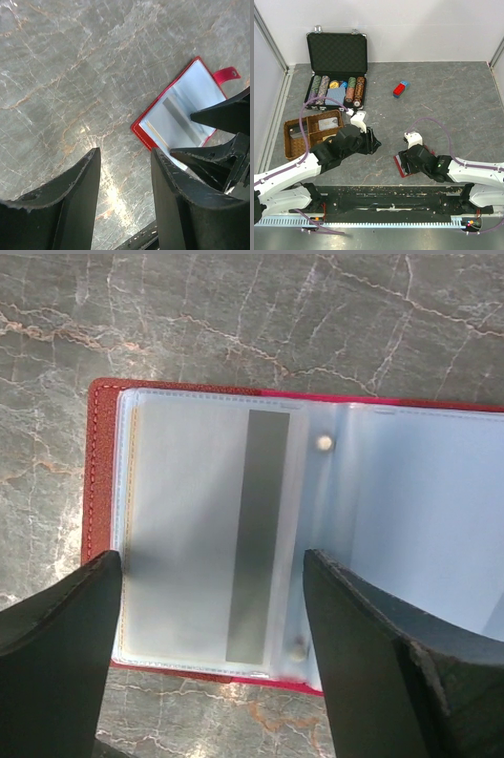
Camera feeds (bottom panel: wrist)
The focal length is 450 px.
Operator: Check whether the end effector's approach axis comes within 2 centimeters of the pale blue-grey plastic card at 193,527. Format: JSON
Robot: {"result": true}
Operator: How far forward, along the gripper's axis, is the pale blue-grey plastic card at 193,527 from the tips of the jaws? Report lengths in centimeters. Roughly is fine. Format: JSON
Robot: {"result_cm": 1}
